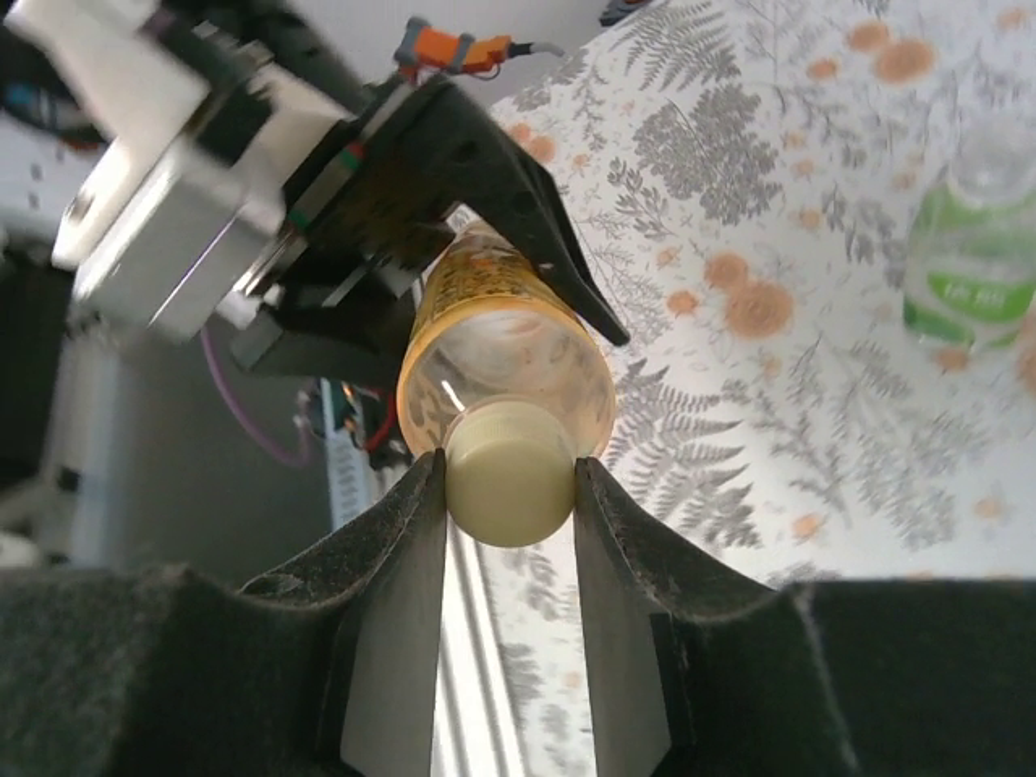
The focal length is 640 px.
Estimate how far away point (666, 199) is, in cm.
52.3
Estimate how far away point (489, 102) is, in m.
0.753
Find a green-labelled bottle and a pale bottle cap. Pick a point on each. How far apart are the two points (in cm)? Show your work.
Green-labelled bottle: pixel (972, 242), depth: about 28.8 cm
Pale bottle cap: pixel (509, 470), depth: about 13.7 cm
Gap in the image plane: about 22.5 cm
Depth gap = 28.8 - 13.7 = 15.1 cm
Straight-line distance = sqrt(gap in the image plane^2 + depth gap^2) = sqrt(22.5^2 + 15.1^2) = 27.1 cm
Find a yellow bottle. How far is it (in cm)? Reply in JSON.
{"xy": [502, 340], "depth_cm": 17.0}
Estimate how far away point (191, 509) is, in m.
0.657
